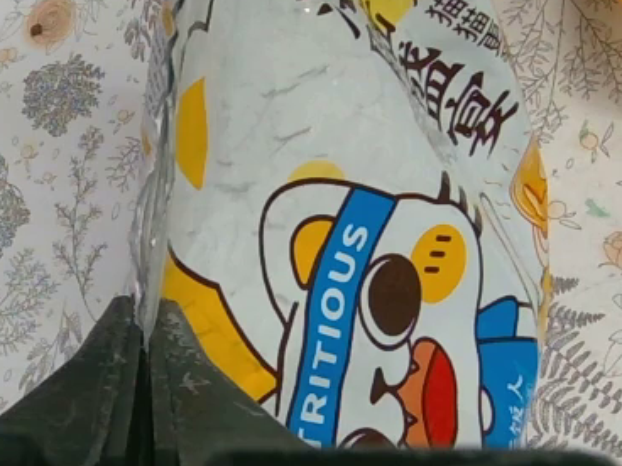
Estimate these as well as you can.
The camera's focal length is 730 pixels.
depth at point (534, 56): 41.6 cm
point (144, 162) vs point (404, 394) farther: point (144, 162)
point (134, 382) z distance from camera: 9.7 cm
sensor-to-point (159, 417) distance: 8.4 cm
point (492, 166)-point (245, 132) closer to camera: point (245, 132)
